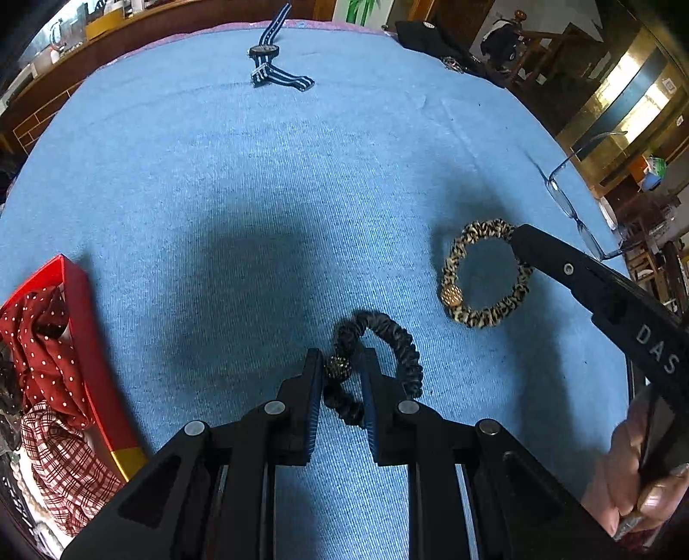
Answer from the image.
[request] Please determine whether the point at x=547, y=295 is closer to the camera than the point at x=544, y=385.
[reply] no
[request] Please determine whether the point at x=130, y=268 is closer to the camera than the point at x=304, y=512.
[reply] no
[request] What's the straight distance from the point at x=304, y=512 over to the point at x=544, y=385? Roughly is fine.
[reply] approximately 0.18 metres
